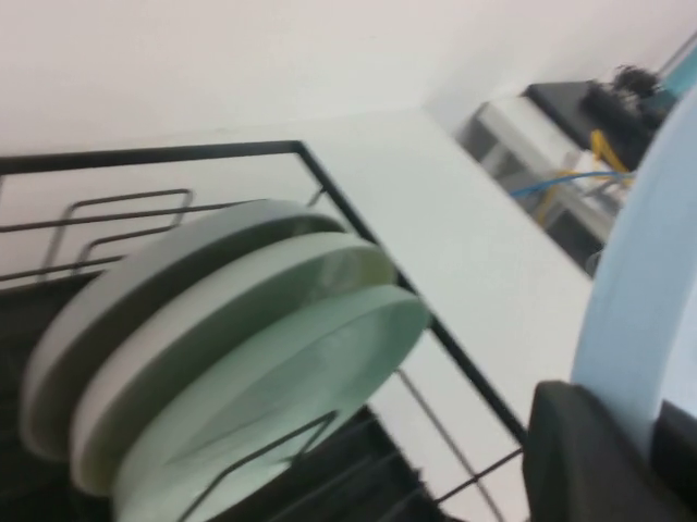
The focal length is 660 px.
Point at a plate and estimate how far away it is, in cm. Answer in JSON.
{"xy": [124, 296], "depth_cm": 26.9}
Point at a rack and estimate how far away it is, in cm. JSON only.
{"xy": [388, 461], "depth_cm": 46.8}
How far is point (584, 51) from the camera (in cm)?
101.1
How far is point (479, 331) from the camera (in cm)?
64.0
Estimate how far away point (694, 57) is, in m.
1.406
